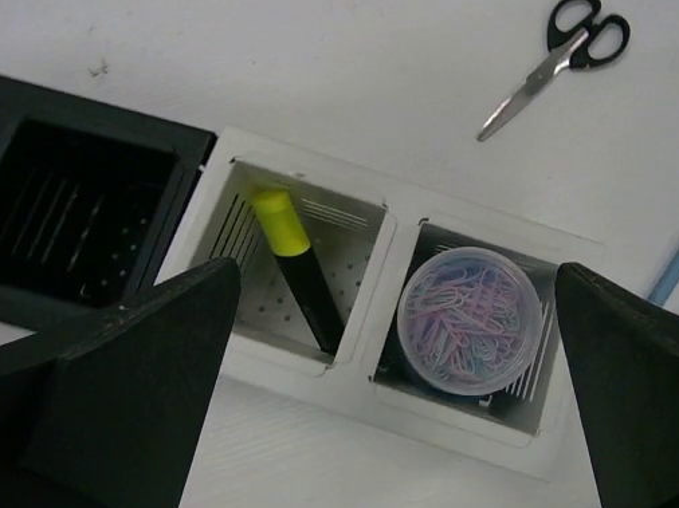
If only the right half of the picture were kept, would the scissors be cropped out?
No

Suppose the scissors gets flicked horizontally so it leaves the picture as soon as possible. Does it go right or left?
Right

